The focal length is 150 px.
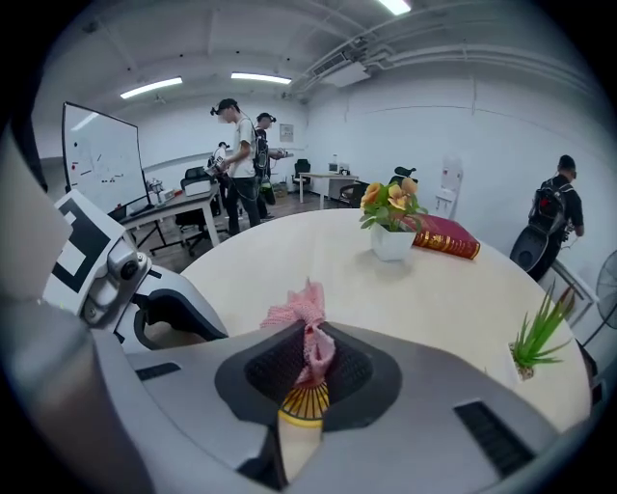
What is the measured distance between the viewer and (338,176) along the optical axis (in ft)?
9.846

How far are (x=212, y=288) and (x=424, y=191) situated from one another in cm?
288.8

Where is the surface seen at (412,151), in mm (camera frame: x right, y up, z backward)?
(1735, 1677, -1912)

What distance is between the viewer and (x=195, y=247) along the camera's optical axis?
183.1cm

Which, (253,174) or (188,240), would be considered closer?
(253,174)

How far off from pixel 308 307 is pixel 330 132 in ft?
15.029

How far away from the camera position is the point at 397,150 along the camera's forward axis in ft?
6.936

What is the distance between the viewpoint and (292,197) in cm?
435.3

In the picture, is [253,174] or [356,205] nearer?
[253,174]

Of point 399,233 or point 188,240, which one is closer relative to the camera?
point 399,233

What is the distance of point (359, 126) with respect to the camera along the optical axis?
8.466 feet

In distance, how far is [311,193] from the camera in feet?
15.203

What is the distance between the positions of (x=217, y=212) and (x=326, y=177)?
2.199 m

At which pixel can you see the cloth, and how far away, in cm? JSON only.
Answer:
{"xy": [311, 332], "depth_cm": 9.9}

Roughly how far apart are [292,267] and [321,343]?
0.185 meters

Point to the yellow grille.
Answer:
(303, 404)

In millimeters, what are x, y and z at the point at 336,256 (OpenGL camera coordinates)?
(55, -12, -298)

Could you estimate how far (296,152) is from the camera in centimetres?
436.7

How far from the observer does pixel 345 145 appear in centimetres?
306.5
